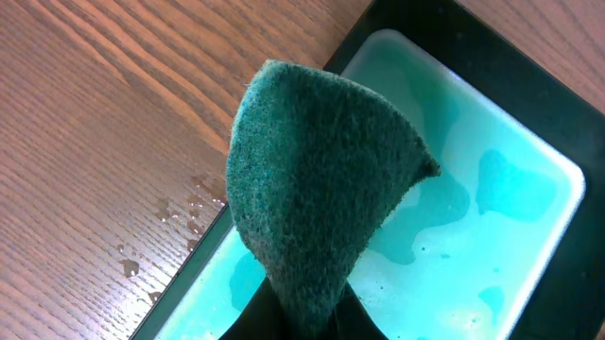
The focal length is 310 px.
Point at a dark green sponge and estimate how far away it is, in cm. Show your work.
Position in the image: (328, 160)
Endpoints: (252, 252), (370, 90)
Size in pixels = sqrt((370 - 252)^2 + (252 - 90)^2) = 200 px
True size: about 4.9 cm
Distance from the camera = focal length * true size / size in pixels = 310 * 4.9 / 200 = 7.6 cm
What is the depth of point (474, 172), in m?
0.189
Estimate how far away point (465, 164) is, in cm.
18.8
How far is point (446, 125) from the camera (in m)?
0.188
